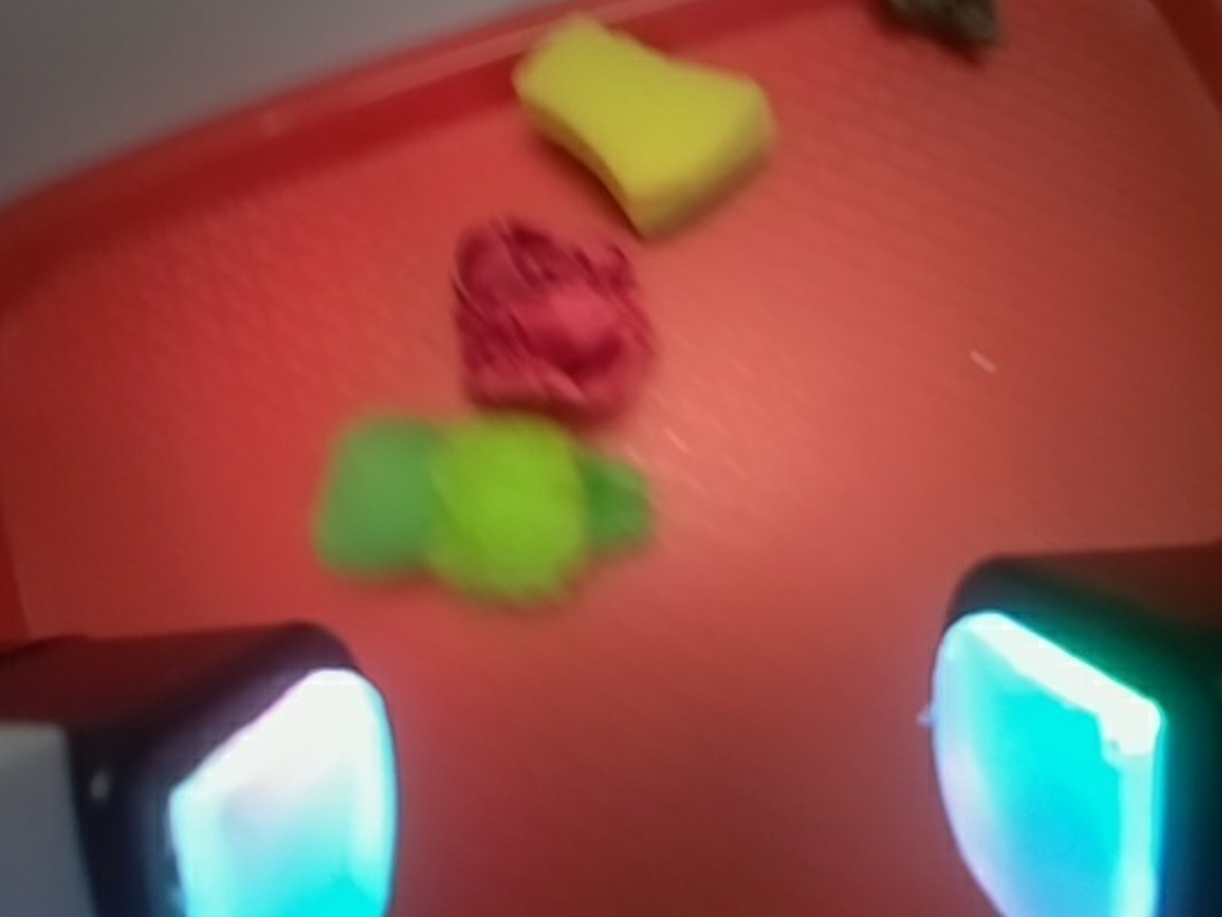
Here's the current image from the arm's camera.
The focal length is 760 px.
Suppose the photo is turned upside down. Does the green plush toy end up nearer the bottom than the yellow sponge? No
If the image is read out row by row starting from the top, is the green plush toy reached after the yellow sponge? Yes
